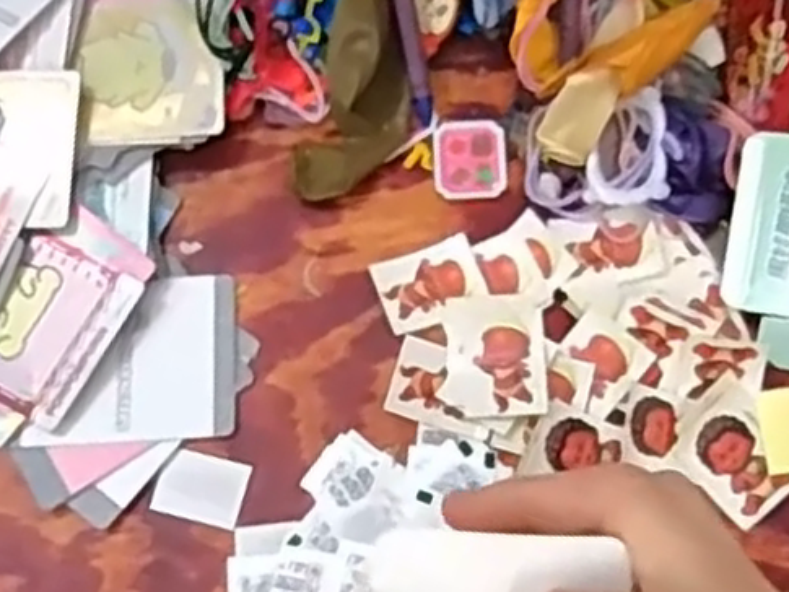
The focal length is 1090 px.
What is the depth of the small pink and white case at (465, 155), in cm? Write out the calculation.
Edges: (468, 120), (468, 200)
True span ≈ 3.2 cm
Span in the image = 200 − 120 = 80 px
Depth = focal length × true span ÷ span in the image = 1090 × 3.2 ÷ 80 = 43.6 cm
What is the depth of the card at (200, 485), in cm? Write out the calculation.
Edges: (158, 477), (243, 498)
True span ≈ 3.2 cm
Span in the image = √((243 − 158)² + (498 − 477)²) = 88 px
Depth = focal length × true span ÷ span in the image = 1090 × 3.2 ÷ 88 = 39.6 cm
